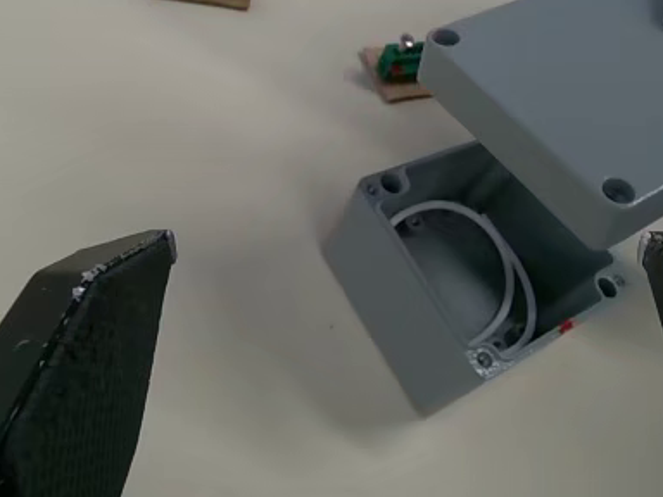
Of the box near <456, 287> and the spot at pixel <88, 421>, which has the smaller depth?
The spot at pixel <88, 421> is nearer the lens.
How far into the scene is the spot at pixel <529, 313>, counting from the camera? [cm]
That's 24.5 cm.
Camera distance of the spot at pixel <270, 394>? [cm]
22.3 cm.
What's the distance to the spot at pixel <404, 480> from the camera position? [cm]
I'd estimate 22.3 cm.
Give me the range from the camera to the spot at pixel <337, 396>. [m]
0.229 m, roughly.
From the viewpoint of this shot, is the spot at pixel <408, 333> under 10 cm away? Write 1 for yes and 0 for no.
0
